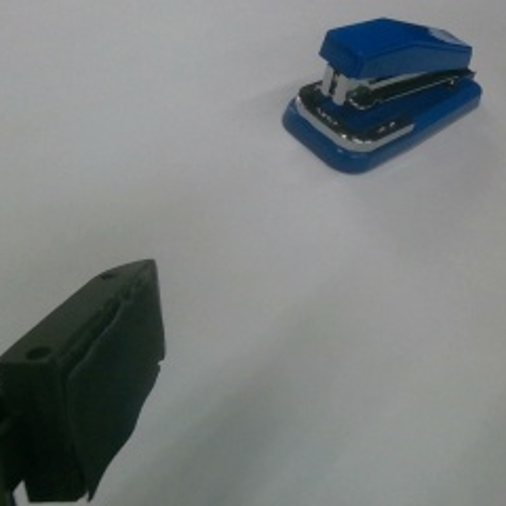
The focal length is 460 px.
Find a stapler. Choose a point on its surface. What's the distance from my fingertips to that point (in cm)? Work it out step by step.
Where the fingertips would meet: pixel (342, 283), depth: about 11.4 cm
Stapler: pixel (397, 89), depth: about 23.9 cm
Forward = object depth - fingertip depth = 23.9 - 11.4 = 12.5 cm
Right of the fingertips: about 3.9 cm
Down from the fingertips: about -9.3 cm
Distance = sqrt(forward^2 + right^2 + down^2) = sqrt(12.5^2 + 3.9^2 + (-9.3)^2) = 16.1 cm
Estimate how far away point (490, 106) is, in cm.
30.0
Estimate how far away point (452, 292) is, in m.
0.20
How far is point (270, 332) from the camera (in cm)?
16.7
